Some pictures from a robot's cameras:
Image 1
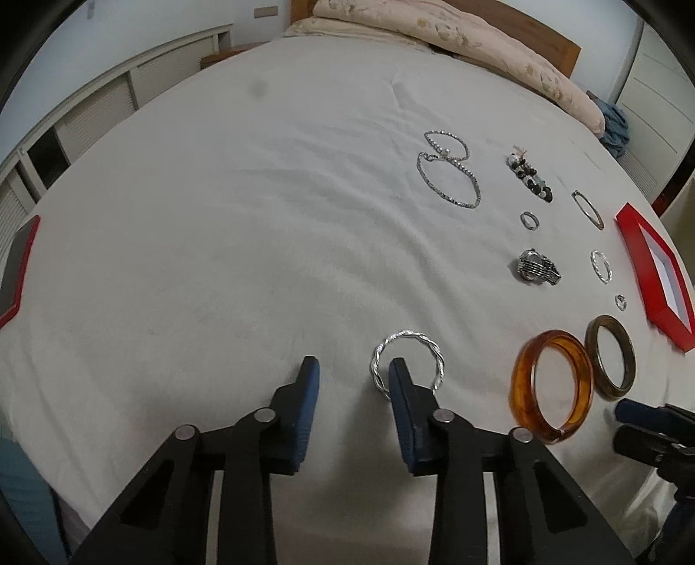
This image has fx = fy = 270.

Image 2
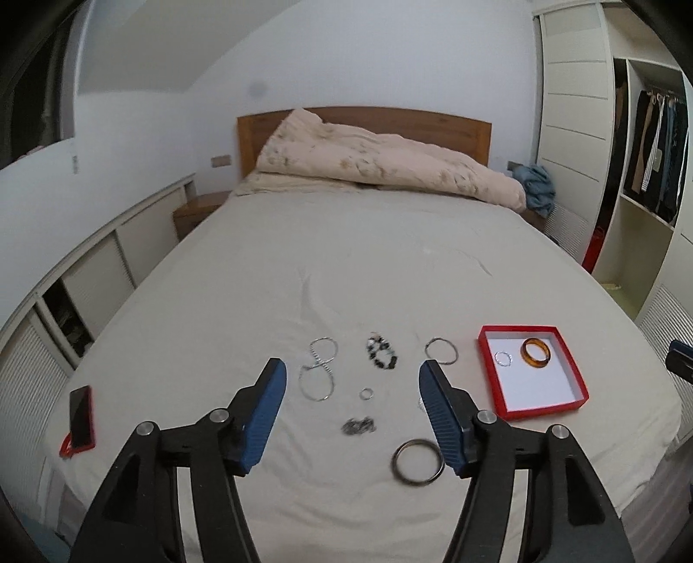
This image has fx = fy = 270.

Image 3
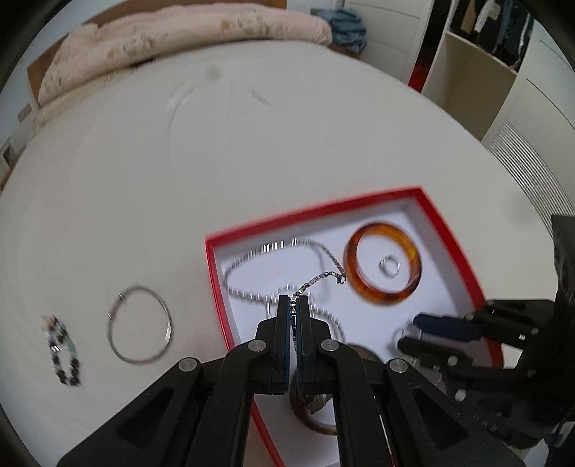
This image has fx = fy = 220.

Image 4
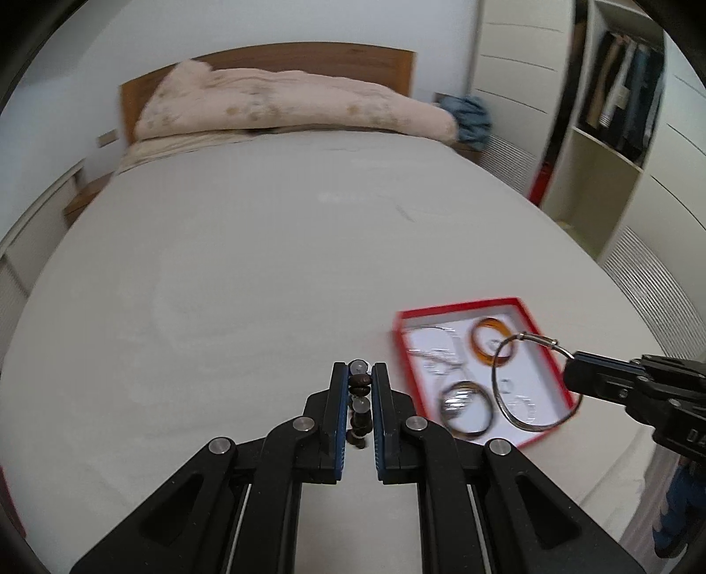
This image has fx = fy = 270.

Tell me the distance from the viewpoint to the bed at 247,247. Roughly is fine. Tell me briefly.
About 46 cm from the camera.
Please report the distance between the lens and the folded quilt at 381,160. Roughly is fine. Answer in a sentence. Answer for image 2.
It's 131 cm away.
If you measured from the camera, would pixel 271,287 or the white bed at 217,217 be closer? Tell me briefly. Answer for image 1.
Going with pixel 271,287.
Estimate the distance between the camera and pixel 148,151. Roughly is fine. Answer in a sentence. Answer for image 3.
It's about 25 cm away.
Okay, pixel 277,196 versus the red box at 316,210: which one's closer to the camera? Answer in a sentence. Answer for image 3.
The red box at 316,210 is closest.
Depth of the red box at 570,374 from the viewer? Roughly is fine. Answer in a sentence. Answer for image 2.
It's 39 cm away.
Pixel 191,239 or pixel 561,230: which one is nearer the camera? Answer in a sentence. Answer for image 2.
Pretty sure it's pixel 191,239.
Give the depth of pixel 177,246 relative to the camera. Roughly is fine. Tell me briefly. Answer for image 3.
Somewhere near 18 cm.
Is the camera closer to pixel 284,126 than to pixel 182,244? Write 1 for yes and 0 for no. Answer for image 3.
0
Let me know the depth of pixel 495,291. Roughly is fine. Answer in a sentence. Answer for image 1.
It's about 17 cm away.
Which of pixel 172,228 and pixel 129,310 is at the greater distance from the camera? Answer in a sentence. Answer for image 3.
Pixel 172,228 lies farther out.
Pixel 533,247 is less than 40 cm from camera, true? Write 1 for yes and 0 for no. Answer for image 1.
1
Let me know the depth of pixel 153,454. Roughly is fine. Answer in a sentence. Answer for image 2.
It's 5 cm away.
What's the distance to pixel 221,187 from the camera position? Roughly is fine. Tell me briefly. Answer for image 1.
Approximately 20 cm.
